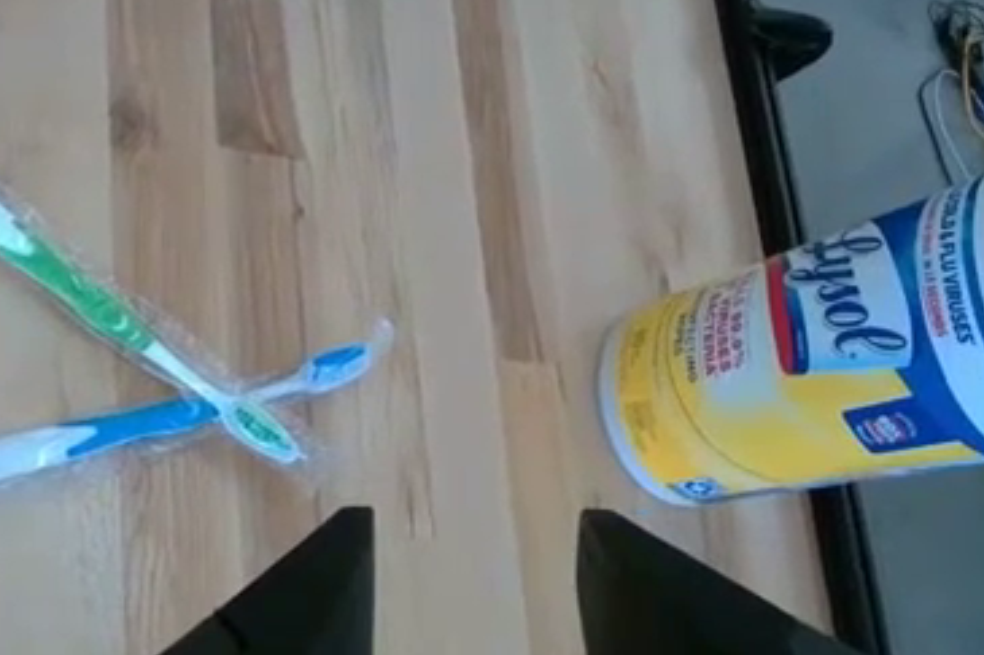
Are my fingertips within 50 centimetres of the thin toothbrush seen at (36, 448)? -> Yes
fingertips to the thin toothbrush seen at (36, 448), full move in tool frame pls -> Left: 12.8 centimetres; down: 6.2 centimetres; forward: 16.8 centimetres
